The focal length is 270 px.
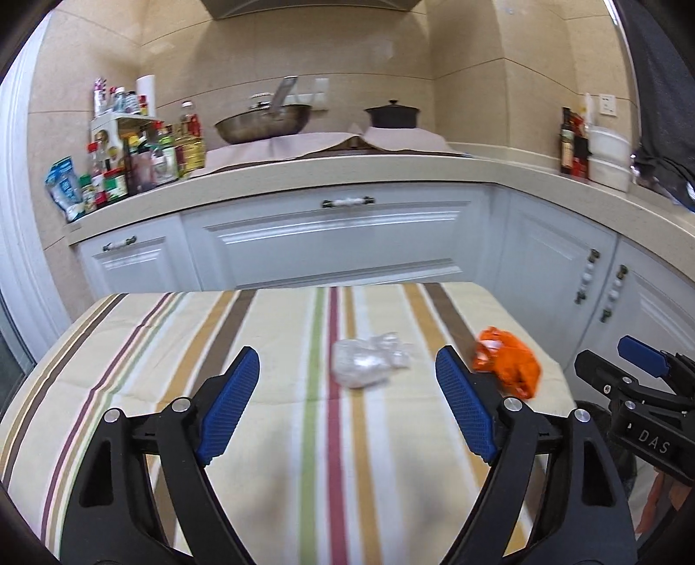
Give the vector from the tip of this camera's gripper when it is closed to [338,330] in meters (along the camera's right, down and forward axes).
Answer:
(-0.013, 0.025, 0.187)

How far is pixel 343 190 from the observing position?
57.6 cm

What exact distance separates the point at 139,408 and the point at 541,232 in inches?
31.03

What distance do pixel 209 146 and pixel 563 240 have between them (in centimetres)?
125.4

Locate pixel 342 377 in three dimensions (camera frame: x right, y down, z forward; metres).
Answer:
(-0.006, 0.090, 0.237)

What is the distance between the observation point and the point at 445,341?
0.285 meters

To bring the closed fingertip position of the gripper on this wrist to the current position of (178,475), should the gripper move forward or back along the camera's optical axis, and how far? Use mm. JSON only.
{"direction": "back", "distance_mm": 88}

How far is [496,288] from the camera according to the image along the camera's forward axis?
0.713 meters

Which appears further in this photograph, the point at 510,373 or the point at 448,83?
the point at 448,83

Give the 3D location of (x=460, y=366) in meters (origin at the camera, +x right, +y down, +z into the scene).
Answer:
(0.043, 0.033, 0.094)

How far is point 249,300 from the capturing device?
38.8cm

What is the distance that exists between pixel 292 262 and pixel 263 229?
105 millimetres

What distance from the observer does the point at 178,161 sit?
0.688 metres

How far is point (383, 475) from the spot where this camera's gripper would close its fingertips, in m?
0.115

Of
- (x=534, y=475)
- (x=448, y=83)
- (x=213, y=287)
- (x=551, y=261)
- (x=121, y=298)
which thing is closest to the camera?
(x=534, y=475)

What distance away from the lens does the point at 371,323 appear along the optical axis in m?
0.327

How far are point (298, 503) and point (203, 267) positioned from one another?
1.963 ft

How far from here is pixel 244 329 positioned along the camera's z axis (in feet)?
1.063

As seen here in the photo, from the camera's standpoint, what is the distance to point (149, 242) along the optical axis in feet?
1.714

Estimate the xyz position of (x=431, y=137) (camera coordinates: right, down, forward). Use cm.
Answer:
(25.5, -44.1, 71.4)

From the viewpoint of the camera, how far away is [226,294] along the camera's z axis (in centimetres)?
40.6

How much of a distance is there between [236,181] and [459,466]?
595 mm

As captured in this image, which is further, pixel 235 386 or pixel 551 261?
pixel 551 261

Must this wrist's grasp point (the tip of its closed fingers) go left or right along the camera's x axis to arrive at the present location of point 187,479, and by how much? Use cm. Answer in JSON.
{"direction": "left", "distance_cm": 3.9}

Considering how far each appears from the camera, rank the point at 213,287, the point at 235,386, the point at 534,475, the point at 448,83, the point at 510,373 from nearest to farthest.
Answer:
the point at 235,386, the point at 534,475, the point at 510,373, the point at 213,287, the point at 448,83

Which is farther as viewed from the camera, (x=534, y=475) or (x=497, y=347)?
(x=497, y=347)

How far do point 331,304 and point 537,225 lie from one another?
0.521 metres
